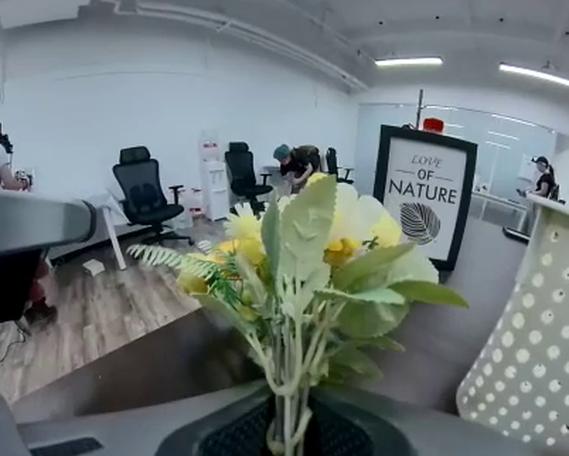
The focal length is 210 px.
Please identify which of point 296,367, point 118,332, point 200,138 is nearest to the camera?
point 296,367

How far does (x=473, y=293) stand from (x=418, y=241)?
11.4 cm

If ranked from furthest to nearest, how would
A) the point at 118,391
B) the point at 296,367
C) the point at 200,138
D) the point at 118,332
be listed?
the point at 200,138 > the point at 118,332 > the point at 118,391 > the point at 296,367

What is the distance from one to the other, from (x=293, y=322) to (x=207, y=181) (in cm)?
333.9

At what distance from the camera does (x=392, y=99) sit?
14.270ft

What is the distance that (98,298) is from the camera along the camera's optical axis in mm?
1395

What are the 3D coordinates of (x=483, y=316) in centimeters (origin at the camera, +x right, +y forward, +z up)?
(24.1, 18.3, -9.4)

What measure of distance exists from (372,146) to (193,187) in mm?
4042

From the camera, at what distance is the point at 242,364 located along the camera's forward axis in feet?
0.476

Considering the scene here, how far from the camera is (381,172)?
0.303 meters

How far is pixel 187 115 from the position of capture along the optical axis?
288.4 centimetres

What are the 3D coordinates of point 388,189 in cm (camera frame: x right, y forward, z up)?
(15.3, 30.4, 6.3)

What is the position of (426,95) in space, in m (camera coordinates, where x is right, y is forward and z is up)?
(2.890, 3.818, 2.944)

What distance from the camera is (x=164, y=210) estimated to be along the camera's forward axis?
87.12 inches

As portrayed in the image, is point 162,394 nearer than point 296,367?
No

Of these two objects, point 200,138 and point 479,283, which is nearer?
point 479,283

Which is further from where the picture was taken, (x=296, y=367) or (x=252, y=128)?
(x=252, y=128)

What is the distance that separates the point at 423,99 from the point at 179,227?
5.263 m

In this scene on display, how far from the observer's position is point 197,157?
10.190 feet

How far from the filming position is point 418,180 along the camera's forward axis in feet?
0.956

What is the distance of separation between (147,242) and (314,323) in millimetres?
2719

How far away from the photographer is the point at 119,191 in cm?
244.6

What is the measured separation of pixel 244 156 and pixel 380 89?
367.2cm
